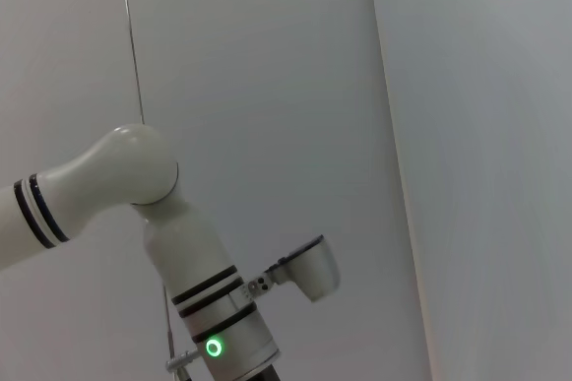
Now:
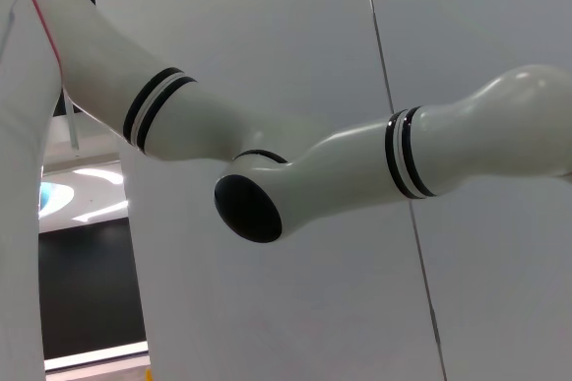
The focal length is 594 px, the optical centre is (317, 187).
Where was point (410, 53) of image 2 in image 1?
[163, 77]
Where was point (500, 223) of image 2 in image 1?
[242, 249]
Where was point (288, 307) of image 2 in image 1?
[9, 338]
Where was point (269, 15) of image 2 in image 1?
[8, 16]
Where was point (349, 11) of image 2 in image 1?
[102, 25]
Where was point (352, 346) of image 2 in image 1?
[81, 377]
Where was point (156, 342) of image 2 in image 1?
out of view
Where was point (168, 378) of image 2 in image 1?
out of view
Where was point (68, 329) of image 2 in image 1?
out of view
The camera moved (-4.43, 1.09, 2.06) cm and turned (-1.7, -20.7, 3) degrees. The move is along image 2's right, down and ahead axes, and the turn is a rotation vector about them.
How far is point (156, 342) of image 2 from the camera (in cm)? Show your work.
Match in image 1: out of view, so can't triangulate
Depth by eye ≈ 81.3 cm
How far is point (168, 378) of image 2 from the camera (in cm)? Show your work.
Match in image 1: out of view, so can't triangulate
Depth by eye ≈ 80.7 cm
